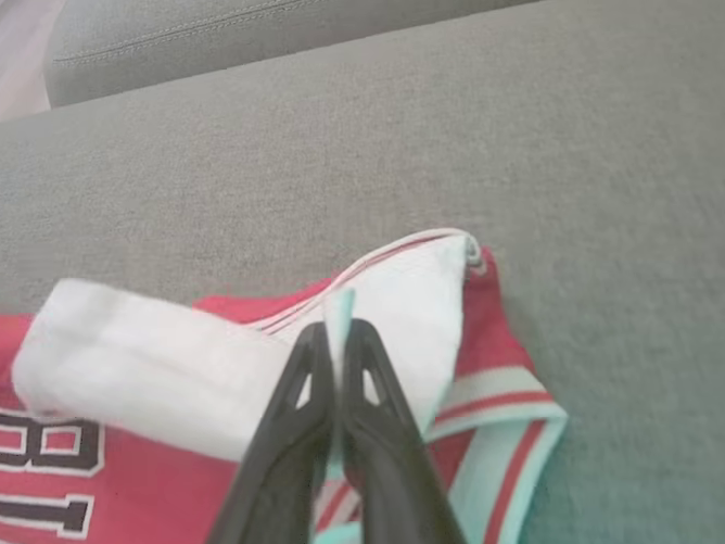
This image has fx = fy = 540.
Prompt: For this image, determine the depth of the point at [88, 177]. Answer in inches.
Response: Approximately 11.5 in

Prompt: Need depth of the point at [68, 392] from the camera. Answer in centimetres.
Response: Approximately 13.7 cm

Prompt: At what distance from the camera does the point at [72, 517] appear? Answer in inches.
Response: Approximately 6.5 in

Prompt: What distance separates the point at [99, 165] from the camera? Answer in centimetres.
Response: Approximately 30.0 cm

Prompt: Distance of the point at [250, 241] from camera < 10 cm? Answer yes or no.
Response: No

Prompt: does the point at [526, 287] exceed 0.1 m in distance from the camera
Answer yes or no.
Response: Yes

